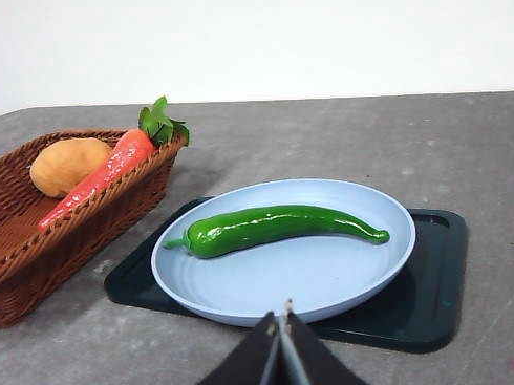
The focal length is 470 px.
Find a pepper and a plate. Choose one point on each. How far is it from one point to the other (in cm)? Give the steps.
Pepper: at (226, 233), depth ≈ 37.2 cm
Plate: at (328, 275), depth ≈ 34.4 cm
Offset across the image ≈ 8.4 cm
Depth offset = 37.2 − 34.4 = 2.8 cm
Total distance = √(offset across the image² + depth offset²) = √(8.4² + 2.8²) = 8.9 cm
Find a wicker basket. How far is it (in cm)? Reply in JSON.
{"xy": [0, 265], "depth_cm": 30.7}
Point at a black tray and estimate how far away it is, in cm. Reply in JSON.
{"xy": [412, 315], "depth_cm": 30.1}
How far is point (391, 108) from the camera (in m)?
0.658
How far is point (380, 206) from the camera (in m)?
0.387
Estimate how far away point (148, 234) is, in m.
0.446
